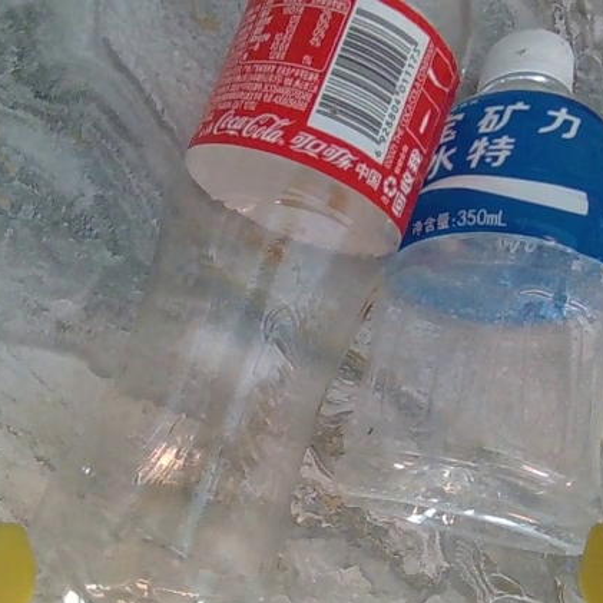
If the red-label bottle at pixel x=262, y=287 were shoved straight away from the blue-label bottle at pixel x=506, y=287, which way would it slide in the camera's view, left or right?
left
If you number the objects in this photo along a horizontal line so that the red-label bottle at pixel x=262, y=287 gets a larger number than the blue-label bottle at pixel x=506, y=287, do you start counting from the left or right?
right
